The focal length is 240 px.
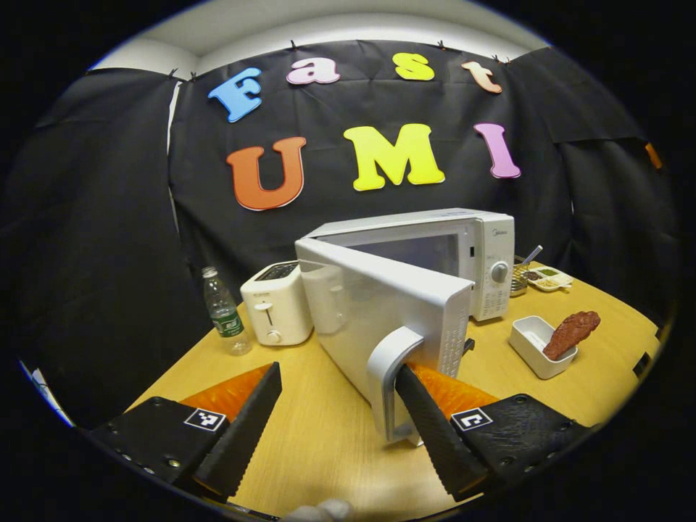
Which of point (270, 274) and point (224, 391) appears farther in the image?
point (270, 274)

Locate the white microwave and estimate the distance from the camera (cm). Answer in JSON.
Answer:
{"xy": [462, 250], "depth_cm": 39.4}

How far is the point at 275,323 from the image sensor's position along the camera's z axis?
42.6 cm

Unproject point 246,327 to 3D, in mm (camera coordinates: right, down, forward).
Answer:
(-260, 193, 534)

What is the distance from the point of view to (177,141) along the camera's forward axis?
640mm

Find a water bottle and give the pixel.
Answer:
[223,312]

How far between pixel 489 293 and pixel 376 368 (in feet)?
1.170

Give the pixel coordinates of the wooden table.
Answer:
(317,442)

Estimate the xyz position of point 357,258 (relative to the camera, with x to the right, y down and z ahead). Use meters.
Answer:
(0.008, -0.003, 0.213)

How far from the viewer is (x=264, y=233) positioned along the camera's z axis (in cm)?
76.7

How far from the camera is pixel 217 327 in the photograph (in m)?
0.397

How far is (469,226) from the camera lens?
0.377 m

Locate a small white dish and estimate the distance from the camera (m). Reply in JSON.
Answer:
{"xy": [530, 341], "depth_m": 0.258}

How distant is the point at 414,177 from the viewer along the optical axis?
76.7 centimetres

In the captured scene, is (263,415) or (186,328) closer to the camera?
(263,415)

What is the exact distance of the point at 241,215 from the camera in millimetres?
747

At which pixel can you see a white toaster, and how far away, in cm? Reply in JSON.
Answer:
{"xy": [278, 312], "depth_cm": 42.1}

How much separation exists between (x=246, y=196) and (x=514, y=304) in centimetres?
89.9

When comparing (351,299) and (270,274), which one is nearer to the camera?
(351,299)

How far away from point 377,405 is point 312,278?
22.3 centimetres

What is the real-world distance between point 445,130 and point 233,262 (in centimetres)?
100.1

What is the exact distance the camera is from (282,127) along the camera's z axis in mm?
707
